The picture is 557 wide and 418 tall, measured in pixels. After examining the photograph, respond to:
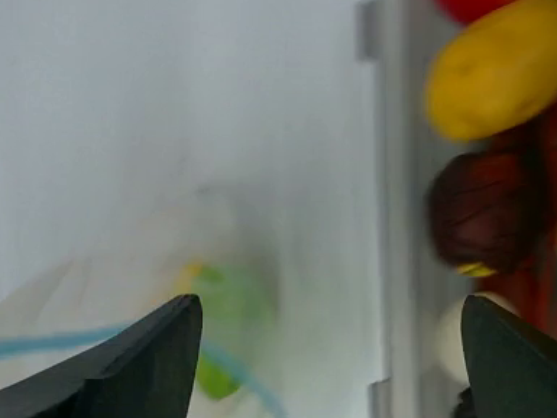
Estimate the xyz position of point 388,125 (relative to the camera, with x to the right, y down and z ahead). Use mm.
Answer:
(61, -46, 312)

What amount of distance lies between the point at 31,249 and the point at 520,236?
18.39 inches

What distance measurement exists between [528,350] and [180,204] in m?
0.414

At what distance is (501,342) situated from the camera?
4.36 inches

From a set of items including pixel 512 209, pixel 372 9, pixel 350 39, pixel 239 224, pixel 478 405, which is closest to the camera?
pixel 478 405

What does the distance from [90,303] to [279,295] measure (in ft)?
0.650

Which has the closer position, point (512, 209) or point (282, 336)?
point (512, 209)

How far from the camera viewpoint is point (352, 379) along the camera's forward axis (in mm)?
411

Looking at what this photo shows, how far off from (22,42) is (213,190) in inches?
10.70

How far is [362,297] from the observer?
1.344ft

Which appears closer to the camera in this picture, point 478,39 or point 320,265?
point 478,39

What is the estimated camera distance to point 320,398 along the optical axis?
0.423 m

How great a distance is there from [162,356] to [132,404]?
0.017 metres

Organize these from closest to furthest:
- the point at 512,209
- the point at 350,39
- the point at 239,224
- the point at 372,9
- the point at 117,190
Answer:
the point at 512,209 < the point at 372,9 < the point at 350,39 < the point at 239,224 < the point at 117,190

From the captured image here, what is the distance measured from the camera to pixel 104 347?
0.356 ft

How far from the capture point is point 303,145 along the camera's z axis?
1.435 ft

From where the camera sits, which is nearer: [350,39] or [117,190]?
[350,39]

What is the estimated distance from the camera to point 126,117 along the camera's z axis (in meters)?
0.522

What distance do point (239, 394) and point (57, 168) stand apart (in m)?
0.279

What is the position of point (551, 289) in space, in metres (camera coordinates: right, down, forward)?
(0.162, 0.048, 0.319)

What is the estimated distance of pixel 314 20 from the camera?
17.18 inches

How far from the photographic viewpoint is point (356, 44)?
41.9 cm

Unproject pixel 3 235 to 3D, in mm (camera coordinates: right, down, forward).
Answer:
(-274, 27, 594)
